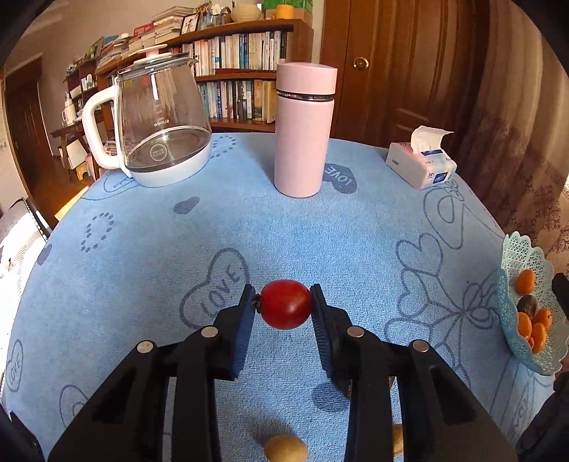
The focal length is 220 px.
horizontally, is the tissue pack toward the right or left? Right
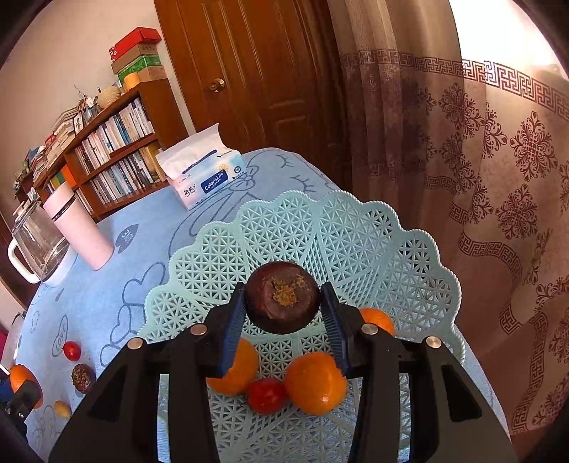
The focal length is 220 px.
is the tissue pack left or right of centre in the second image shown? Left
